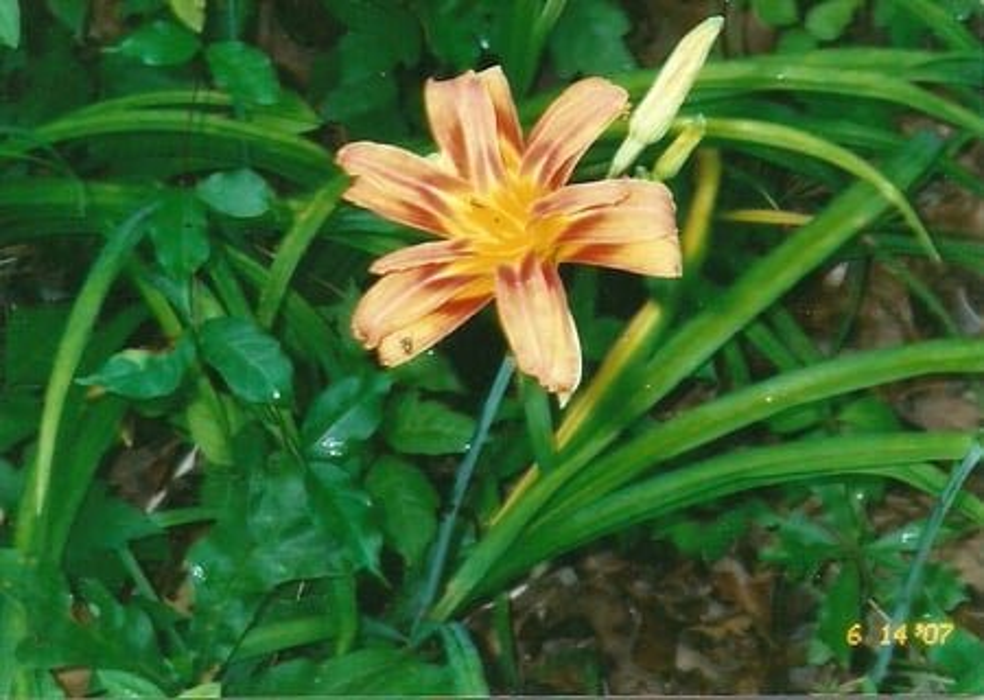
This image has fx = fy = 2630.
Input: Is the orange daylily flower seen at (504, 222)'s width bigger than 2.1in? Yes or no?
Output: yes
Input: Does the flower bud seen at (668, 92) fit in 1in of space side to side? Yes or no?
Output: yes
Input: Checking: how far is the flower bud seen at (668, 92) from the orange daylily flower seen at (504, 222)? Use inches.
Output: 2.8in
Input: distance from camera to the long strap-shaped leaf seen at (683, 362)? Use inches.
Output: 36.3in
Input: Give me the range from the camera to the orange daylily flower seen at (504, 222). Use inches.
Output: 35.0in
